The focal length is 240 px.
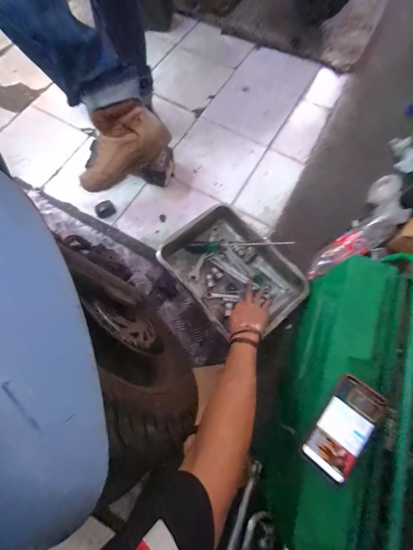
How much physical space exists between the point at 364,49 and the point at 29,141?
1410 millimetres

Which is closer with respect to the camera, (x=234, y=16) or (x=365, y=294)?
(x=365, y=294)

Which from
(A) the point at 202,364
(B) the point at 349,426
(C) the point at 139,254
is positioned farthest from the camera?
(C) the point at 139,254

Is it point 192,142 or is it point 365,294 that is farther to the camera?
point 192,142

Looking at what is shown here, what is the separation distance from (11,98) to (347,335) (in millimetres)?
1430

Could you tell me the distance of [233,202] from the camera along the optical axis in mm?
834

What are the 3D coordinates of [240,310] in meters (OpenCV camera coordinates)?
(0.081, 0.085, 0.572)

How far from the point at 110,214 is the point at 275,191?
1.859ft

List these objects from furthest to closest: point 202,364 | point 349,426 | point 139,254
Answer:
point 139,254
point 202,364
point 349,426

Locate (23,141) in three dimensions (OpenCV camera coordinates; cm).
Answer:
(-67.3, -49.2, 88.4)

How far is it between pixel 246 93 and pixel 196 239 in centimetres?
70.9

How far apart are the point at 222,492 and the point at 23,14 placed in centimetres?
79.3

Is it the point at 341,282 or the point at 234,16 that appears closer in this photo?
the point at 341,282

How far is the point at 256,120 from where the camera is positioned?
39.16 inches

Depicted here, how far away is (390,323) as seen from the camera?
0.485 m

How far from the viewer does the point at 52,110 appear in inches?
39.38

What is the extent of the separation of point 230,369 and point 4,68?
1.431 m

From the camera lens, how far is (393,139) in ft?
3.009

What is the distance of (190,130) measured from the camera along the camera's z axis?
36.30 inches

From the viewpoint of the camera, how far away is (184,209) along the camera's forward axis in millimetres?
809

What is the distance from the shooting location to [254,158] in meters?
0.868

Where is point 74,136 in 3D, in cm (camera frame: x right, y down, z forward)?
(-49.0, -51.3, 89.2)

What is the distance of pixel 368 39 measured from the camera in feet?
3.388
